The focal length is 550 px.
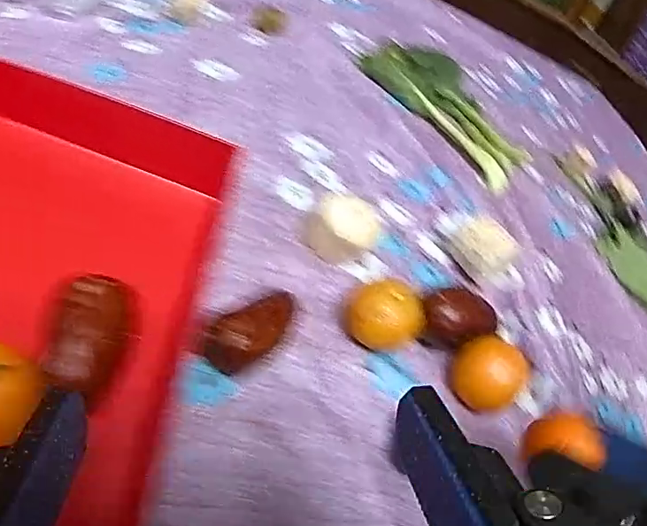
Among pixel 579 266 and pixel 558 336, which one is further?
pixel 579 266

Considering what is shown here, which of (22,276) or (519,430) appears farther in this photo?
(519,430)

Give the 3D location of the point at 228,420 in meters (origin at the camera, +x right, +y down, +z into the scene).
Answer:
(-0.034, 0.058, 0.194)

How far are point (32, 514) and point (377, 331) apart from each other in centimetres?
17.2

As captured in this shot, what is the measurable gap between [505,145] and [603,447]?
321 millimetres

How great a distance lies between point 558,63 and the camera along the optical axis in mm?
1474

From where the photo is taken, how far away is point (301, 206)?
291 millimetres

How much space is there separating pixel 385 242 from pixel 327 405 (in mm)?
114

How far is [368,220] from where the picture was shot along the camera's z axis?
271 millimetres

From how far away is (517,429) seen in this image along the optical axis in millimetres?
250

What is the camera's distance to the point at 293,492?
0.184 meters

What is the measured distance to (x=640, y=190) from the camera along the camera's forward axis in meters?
0.567

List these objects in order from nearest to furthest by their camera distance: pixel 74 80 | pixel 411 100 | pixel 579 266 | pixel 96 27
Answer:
pixel 74 80, pixel 96 27, pixel 579 266, pixel 411 100

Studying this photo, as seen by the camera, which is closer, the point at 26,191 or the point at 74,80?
the point at 26,191

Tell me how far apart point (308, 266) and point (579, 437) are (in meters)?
0.150

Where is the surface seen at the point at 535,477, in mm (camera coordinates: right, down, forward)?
(69, 67, 154)

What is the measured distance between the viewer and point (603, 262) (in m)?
0.402

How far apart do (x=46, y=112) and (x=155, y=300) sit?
0.366 ft

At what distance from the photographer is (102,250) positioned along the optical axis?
21.4 cm

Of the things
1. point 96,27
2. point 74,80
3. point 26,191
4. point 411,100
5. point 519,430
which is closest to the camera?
point 26,191

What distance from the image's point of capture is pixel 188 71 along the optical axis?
340 millimetres

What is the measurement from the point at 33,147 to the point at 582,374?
329 mm

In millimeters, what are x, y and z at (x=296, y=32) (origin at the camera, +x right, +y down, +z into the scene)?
(-19, -202, 449)
